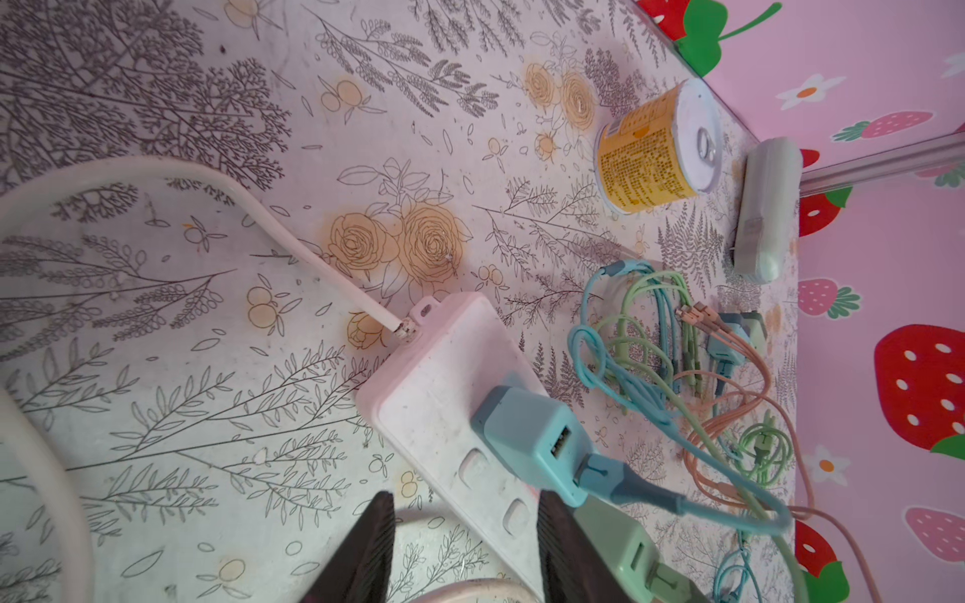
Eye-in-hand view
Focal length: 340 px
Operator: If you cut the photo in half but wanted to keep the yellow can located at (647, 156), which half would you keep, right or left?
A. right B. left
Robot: A
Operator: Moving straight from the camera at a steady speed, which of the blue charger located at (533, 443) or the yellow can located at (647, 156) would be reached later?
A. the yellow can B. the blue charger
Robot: A
